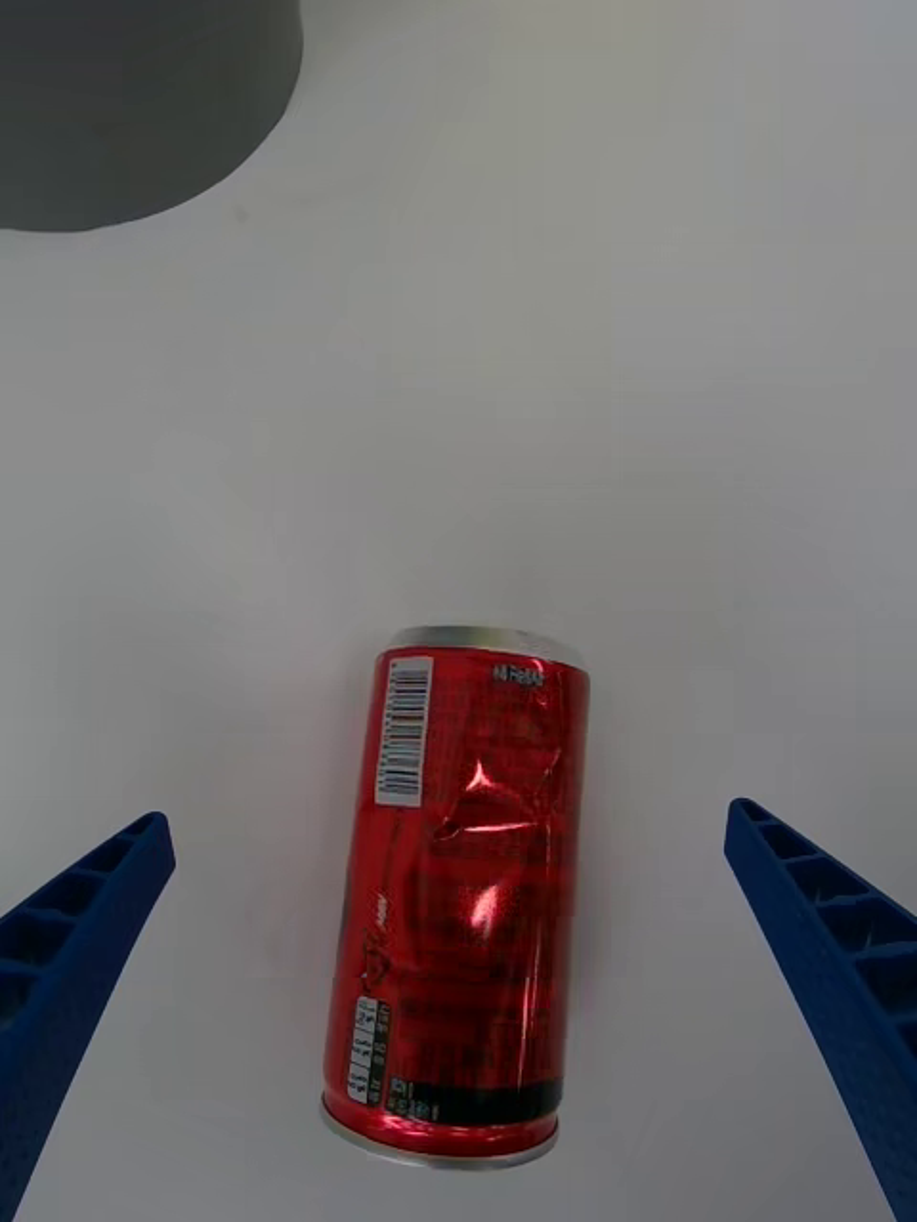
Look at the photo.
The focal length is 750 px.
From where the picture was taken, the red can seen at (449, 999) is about 0.147 m away.
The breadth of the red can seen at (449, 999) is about 0.048 m.
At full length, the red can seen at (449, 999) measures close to 0.104 m.
